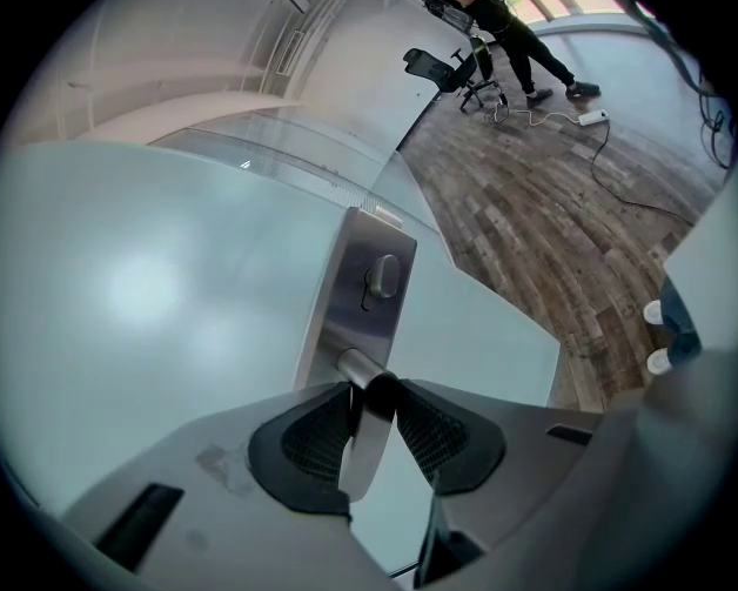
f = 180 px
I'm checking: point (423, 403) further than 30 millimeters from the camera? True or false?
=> True.
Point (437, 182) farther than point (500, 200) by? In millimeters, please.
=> 772
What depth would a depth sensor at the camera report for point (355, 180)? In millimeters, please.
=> 1241
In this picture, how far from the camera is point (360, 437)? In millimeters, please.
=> 90
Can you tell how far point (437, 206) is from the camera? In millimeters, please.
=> 1692
